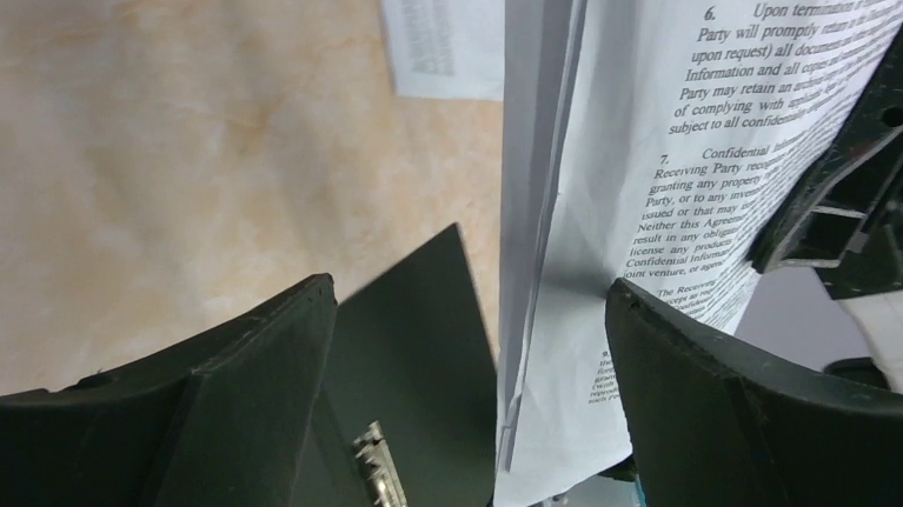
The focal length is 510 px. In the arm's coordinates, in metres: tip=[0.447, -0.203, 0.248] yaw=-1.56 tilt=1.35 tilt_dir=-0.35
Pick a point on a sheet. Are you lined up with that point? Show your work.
Sheet: at (738, 31)
Where the gripper would land if lowered straight down: (465, 290)
Error right in the picture ≈ -0.010 m, ignoring height (the point only appears right of the landing spot because of the viewpoint)
Error up in the picture ≈ 0.051 m
Picture right, in the arm's axes = (cos(yaw), sin(yaw)) = (cos(-1.56), sin(-1.56)) = (0.011, -1.000)
Picture up, in the arm's axes = (-sin(yaw), cos(yaw)) = (1.000, 0.011)
Move = error right · picture right + error up · picture up = -0.010 · (0.011, -1.000) + 0.051 · (1.000, 0.011) = (0.051, 0.011) m
New position = tip + move = (0.447, -0.203) + (0.051, 0.011) = (0.498, -0.192) m
Length of the move = √(0.051² + 0.011²) = 0.052 m
Lined up (within 0.02 m)? 0.052 ≥ 0.02, so no
